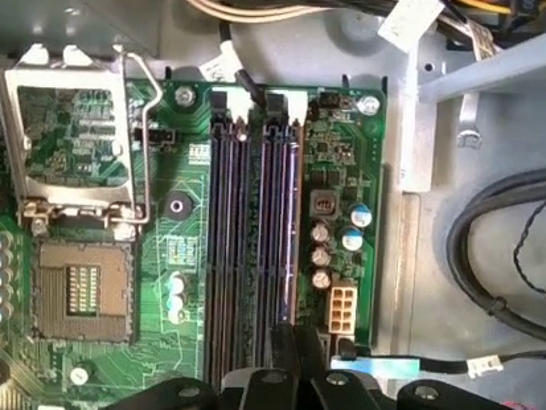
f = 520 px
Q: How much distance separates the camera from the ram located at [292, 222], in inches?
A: 7.7 inches
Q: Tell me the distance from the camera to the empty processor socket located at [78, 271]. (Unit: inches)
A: 8.3 inches
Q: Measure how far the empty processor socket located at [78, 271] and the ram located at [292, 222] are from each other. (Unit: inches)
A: 3.6 inches
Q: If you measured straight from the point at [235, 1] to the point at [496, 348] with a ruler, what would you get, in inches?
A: 7.2 inches
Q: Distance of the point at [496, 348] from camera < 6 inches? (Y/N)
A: N
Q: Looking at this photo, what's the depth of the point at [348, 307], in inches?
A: 8.1 inches
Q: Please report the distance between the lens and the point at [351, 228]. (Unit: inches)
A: 8.1 inches
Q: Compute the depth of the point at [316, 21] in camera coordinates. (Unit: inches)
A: 8.4 inches
